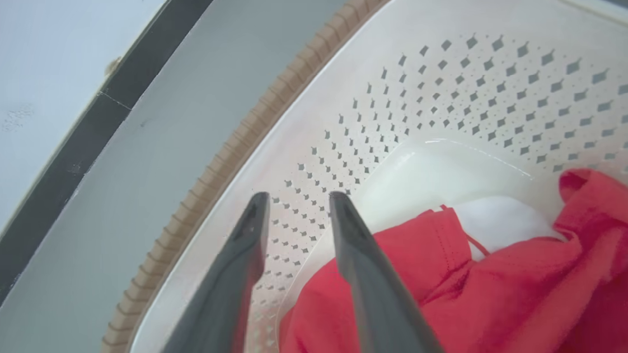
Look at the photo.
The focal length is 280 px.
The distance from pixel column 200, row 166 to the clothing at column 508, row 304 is 292 millimetres.
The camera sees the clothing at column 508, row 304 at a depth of 159 millimetres.
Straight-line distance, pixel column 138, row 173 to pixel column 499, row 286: 367 millimetres.
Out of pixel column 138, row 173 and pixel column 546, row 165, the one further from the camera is pixel column 138, row 173.
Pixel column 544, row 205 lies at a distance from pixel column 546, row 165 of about 31 millimetres.
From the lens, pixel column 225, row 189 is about 121 millimetres away.
